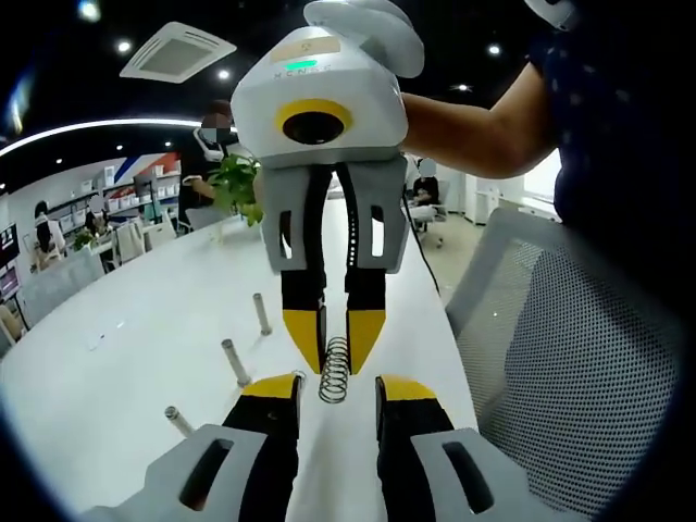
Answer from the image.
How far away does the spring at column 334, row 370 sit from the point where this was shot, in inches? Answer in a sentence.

In camera coordinates, the spring at column 334, row 370 has a depth of 5.1 in.

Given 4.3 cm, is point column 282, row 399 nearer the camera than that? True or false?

False.

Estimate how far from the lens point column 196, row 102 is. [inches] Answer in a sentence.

From the viewpoint of this photo, point column 196, row 102 is 104.9 in away.

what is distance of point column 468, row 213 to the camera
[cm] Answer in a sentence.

The distance between the lens and point column 468, row 213 is 432.0 cm.

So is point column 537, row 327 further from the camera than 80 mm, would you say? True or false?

True.

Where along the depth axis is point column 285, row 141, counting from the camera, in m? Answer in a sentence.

The distance from the camera to point column 285, row 141 is 0.085 m.

